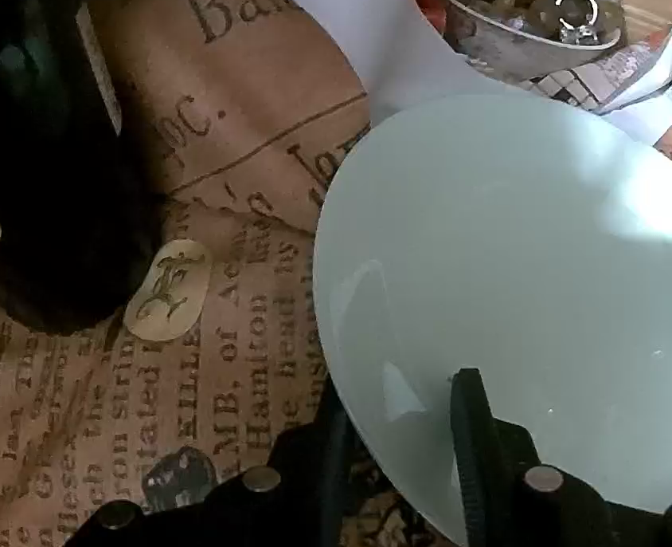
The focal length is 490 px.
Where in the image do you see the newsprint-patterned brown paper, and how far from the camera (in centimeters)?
[74,400], 13.1 centimeters

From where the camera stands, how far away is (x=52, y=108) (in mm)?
98

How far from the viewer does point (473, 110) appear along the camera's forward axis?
0.559 feet

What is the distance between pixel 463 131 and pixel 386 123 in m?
0.03

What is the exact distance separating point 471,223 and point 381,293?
46 mm

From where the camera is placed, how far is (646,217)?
0.564ft

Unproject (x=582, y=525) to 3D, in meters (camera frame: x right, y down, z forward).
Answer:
(0.036, 0.039, 0.061)

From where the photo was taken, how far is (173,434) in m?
0.12

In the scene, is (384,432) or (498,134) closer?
(384,432)

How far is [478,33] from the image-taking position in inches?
7.71

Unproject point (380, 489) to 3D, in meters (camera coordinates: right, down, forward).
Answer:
(0.010, 0.056, 0.118)

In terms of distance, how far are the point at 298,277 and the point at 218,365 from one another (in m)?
0.04

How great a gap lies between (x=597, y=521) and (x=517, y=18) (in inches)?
8.05

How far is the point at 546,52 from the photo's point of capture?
19.1cm

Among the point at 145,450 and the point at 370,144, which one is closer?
the point at 145,450

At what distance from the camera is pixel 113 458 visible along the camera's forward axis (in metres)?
0.12

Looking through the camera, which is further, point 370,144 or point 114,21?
point 370,144

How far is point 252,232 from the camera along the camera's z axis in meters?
0.15
